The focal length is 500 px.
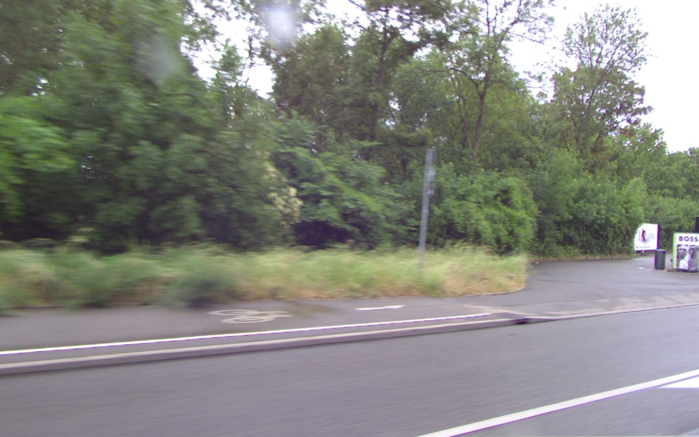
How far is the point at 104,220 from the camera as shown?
12.0 meters

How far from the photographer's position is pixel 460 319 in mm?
8919

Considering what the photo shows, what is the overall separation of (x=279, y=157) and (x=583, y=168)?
98.5 ft

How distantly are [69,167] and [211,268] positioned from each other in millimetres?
4891

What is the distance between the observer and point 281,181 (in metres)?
17.6

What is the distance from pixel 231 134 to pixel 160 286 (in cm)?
467

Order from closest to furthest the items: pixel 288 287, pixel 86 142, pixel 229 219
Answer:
pixel 288 287
pixel 86 142
pixel 229 219

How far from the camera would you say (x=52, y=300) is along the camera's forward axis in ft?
25.4

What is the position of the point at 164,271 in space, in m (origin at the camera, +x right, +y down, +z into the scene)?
(-3.35, 0.92, 8.79)

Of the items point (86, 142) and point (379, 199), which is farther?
point (379, 199)

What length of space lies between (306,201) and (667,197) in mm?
64279

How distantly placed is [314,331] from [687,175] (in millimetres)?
89251

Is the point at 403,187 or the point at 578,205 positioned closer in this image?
the point at 403,187

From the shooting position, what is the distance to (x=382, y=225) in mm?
22428

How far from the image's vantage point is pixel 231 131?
12141 mm

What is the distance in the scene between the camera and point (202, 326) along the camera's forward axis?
8.58 m

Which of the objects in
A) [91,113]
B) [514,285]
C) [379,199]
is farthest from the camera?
[379,199]

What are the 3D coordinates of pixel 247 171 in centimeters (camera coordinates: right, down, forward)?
(-288, -127, 1399)

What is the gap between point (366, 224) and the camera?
20779mm

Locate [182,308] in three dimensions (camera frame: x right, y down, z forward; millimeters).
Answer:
(-2867, 1477, 8320)

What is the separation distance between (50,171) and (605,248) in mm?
40637

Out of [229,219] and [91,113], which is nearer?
[91,113]

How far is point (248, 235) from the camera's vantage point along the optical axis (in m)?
13.5
